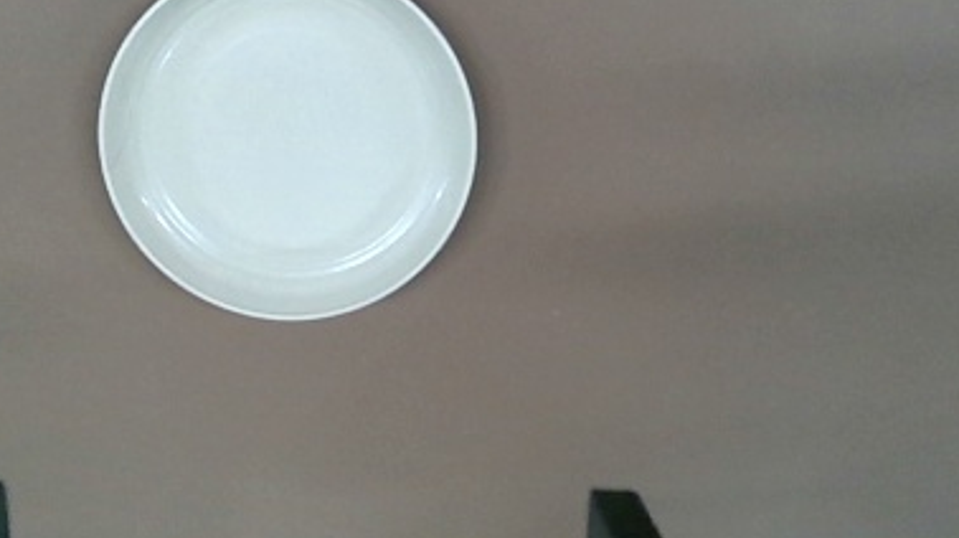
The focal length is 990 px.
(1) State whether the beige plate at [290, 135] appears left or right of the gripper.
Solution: left
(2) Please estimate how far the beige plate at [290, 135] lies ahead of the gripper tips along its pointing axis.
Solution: 0.375 metres
